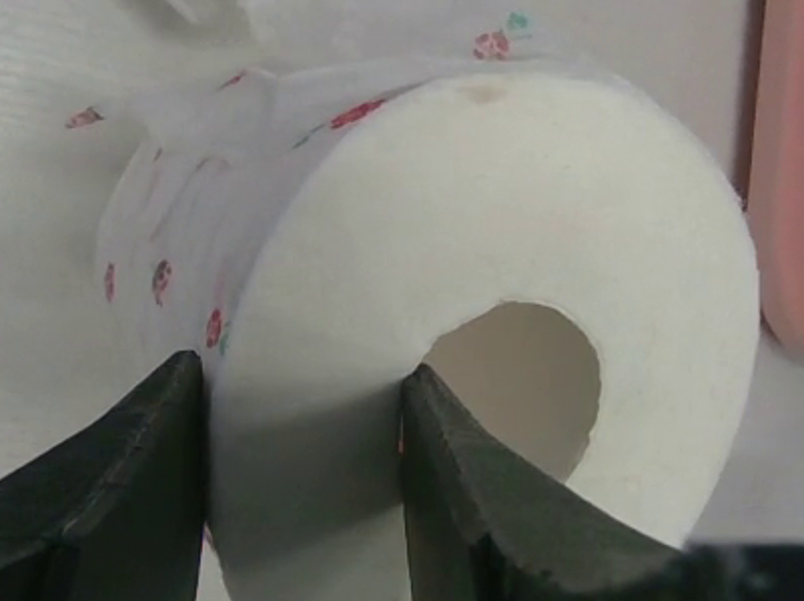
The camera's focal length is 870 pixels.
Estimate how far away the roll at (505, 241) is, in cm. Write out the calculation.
True size ≈ 8.9 cm
Edges: (211, 410), (690, 136)
Apparent size = √((690 − 211)² + (410 − 136)²) = 552 px
Distance from the camera = focal length × true size / apparent size = 870 × 8.9 / 552 = 14.0 cm
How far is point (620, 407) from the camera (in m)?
0.153
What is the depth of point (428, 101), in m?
0.125
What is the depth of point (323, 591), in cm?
14.2
